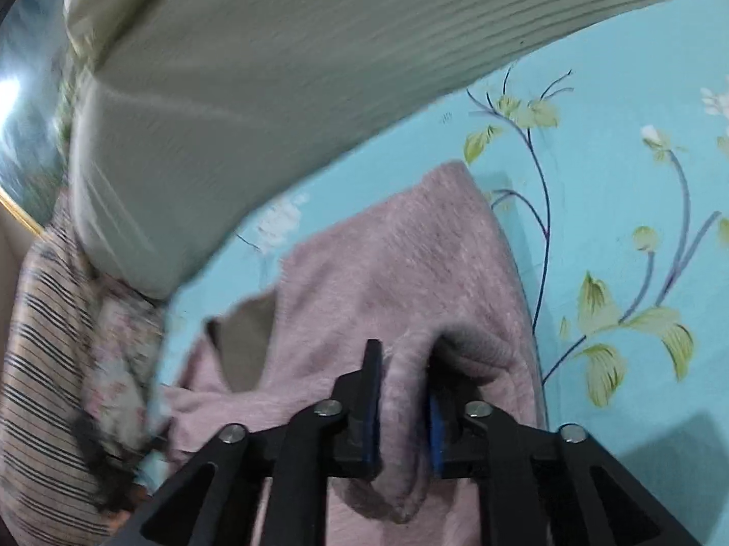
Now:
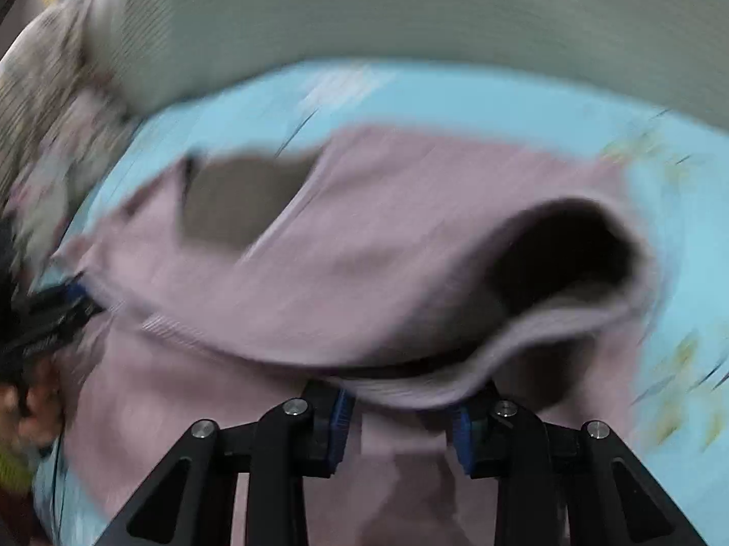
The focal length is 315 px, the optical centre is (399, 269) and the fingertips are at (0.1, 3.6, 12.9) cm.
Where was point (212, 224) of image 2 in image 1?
[242, 366]
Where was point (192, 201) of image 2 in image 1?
[225, 354]
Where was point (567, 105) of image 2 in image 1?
[431, 124]
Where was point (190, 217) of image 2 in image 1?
[227, 367]
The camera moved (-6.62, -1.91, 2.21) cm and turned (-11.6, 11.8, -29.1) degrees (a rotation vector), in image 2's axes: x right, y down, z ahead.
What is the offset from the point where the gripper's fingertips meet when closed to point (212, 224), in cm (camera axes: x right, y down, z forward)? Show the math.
In image 1: (242, 366)
Lens distortion: too large to triangulate
Estimated depth: about 18.3 cm
Right of the camera: about -12.6 cm
Down from the camera: about -3.0 cm
From the fingertips = (right, down, depth) - fingertips = (-12.6, -3.0, 18.3) - (0.1, 3.6, 12.9) = (-12.7, -6.6, 5.4) cm
Between the fingers? no
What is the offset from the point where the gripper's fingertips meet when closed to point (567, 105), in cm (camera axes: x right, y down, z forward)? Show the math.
In image 1: (431, 124)
Lens distortion: too large to triangulate
Estimated depth: about 15.6 cm
Right of the camera: about 10.4 cm
Down from the camera: about -10.2 cm
From the fingertips = (right, down, depth) - fingertips = (10.4, -10.2, 15.6) - (0.1, 3.6, 12.9) = (10.3, -13.8, 2.7) cm
Between the fingers? no
